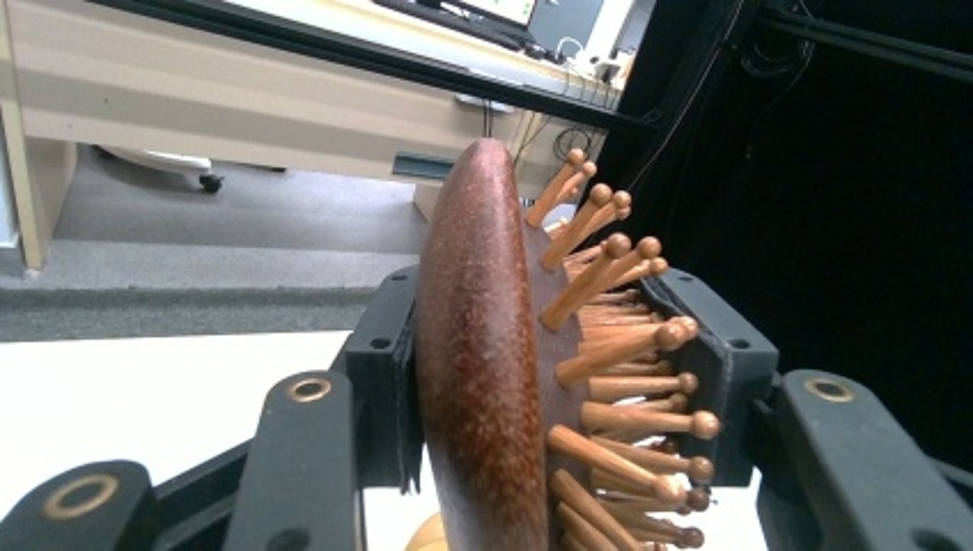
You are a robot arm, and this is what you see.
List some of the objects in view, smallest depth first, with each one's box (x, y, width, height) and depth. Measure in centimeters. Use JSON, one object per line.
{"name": "wooden desk", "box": [0, 0, 567, 269], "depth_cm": 98.7}
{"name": "office chair base", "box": [94, 145, 129, 48], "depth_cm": 164.5}

